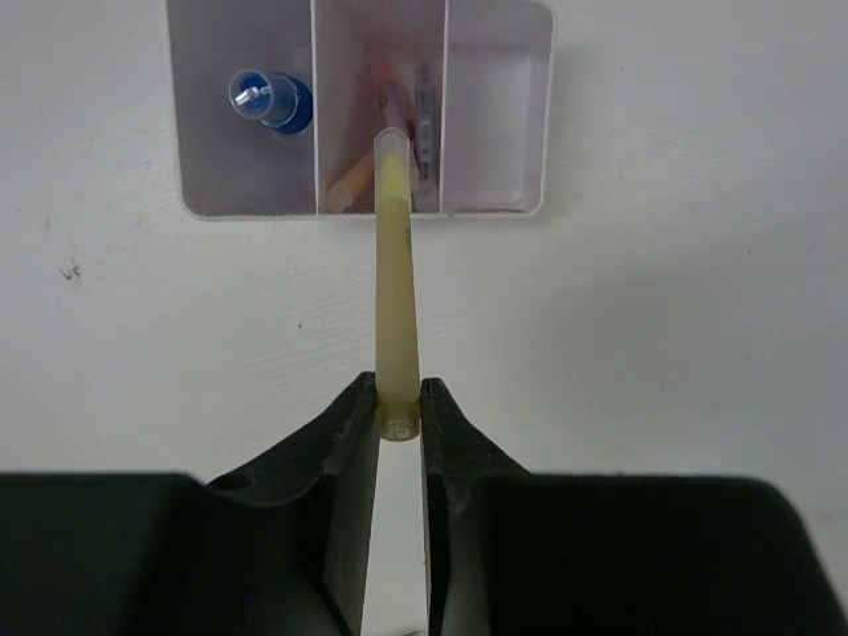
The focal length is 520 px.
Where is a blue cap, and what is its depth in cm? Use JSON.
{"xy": [272, 100], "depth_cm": 18.7}
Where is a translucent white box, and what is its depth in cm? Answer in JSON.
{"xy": [498, 133], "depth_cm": 30.4}
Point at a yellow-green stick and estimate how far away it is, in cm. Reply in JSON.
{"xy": [398, 280], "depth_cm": 14.8}
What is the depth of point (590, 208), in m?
0.312
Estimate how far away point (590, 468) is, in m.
0.356
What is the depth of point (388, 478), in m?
0.372
